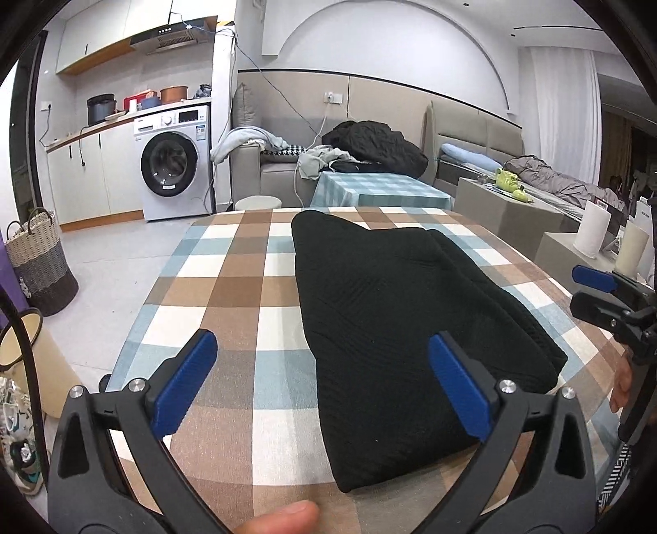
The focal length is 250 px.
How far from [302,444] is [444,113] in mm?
3409

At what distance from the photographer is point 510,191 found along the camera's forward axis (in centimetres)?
87.8

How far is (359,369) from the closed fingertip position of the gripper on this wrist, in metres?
0.108

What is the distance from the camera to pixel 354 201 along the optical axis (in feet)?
3.760

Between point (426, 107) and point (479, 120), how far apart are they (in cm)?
92.0

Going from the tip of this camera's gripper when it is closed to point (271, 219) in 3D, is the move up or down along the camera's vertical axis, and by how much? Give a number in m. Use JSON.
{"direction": "up", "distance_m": 0.123}

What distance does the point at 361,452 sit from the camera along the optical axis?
14.1cm

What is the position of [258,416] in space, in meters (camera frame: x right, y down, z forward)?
(-0.052, 0.128, 0.172)

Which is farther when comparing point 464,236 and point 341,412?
point 464,236

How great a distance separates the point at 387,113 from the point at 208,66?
1.978m

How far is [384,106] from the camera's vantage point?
2393 mm

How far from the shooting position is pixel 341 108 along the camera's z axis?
7.550 ft

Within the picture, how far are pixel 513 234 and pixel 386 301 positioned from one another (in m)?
0.861

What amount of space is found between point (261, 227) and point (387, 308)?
32.8cm

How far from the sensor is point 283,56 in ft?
6.221

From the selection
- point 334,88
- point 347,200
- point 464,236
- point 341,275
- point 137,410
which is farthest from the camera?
point 334,88

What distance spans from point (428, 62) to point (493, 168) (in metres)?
1.520

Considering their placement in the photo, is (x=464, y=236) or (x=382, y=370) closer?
(x=382, y=370)

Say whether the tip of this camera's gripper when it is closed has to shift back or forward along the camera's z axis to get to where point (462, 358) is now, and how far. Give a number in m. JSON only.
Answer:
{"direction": "back", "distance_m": 0.044}

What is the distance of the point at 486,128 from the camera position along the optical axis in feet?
8.804

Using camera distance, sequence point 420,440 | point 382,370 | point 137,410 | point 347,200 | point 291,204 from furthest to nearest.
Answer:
point 291,204 → point 347,200 → point 382,370 → point 420,440 → point 137,410

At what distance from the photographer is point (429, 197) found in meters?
1.220

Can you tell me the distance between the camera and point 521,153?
2974 millimetres

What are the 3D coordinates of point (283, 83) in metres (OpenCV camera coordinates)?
(-0.377, -1.728, 2.027)

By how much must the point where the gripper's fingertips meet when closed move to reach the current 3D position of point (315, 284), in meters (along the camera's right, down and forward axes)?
(-0.008, -0.004, 0.181)

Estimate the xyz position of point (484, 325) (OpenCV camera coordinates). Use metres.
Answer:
(0.189, 0.077, 0.244)

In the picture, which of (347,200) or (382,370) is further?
(347,200)
